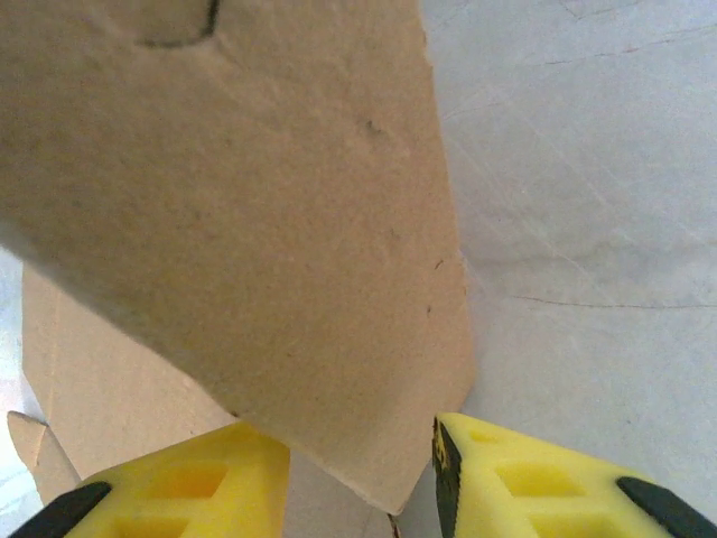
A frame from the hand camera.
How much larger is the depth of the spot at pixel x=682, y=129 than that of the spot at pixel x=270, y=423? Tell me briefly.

The spot at pixel x=682, y=129 sits 49 millimetres further back.

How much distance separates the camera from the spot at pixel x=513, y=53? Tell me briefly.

About 147 millimetres from the camera.

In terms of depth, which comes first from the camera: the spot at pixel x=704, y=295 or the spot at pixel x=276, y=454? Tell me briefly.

I'd say the spot at pixel x=276, y=454.

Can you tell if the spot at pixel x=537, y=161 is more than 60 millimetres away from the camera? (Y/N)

Y

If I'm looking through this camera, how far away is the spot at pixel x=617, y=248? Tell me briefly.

Close to 127 millimetres.

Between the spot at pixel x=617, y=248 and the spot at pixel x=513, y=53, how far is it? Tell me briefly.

About 73 millimetres, straight-line.

